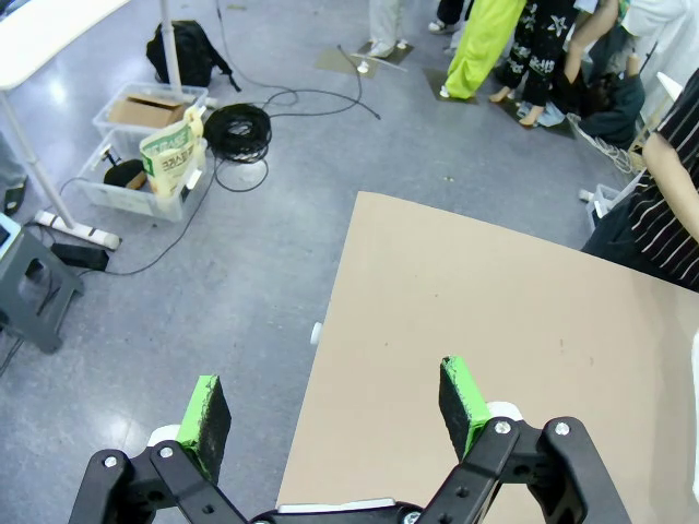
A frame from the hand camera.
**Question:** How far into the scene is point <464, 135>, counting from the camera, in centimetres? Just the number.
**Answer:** 211.9

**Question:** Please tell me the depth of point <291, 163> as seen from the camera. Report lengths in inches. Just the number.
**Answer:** 73.6

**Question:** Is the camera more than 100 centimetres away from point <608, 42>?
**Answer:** yes

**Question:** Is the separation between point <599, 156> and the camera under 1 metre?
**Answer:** no

